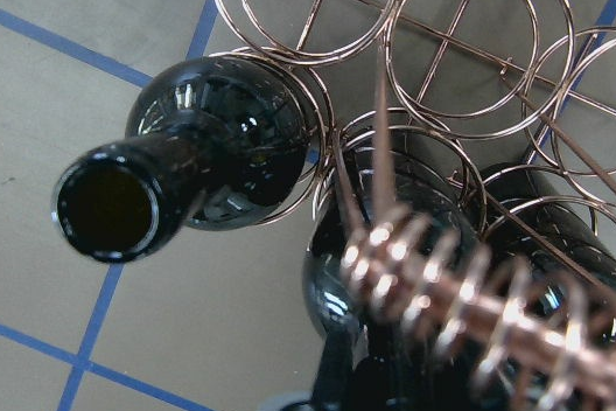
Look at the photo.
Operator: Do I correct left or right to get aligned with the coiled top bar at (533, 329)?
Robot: I'm going with right.
